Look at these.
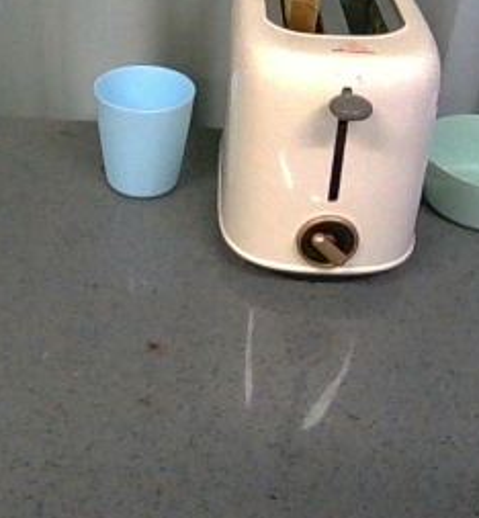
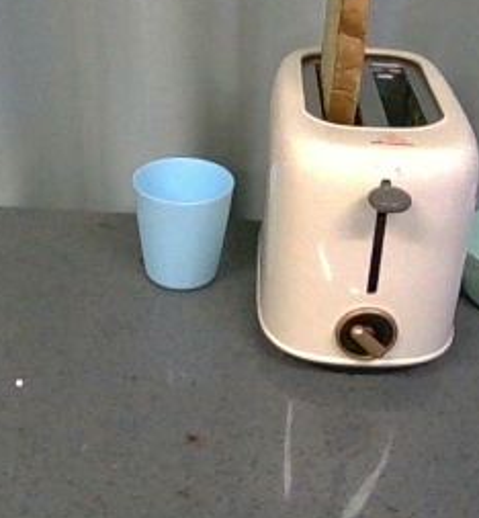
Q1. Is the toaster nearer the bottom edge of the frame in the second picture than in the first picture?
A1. yes

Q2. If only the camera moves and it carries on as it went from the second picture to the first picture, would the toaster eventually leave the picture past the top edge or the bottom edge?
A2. the top edge

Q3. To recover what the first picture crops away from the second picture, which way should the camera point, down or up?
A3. up

